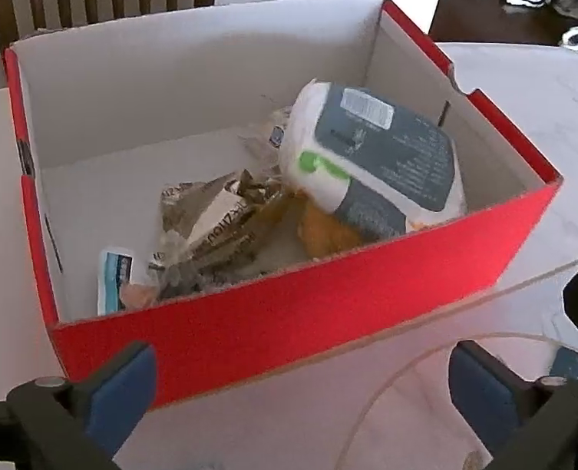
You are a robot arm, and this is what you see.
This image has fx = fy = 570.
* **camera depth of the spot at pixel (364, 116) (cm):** 31.5
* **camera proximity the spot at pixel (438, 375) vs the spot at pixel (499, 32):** spot at pixel (438, 375)
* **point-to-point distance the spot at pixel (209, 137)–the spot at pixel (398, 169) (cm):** 18.6
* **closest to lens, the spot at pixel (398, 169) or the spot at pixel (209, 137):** spot at pixel (398, 169)
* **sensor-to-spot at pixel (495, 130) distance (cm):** 34.0
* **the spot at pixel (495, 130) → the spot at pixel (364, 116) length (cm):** 9.0
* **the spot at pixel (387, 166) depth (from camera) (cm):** 30.5
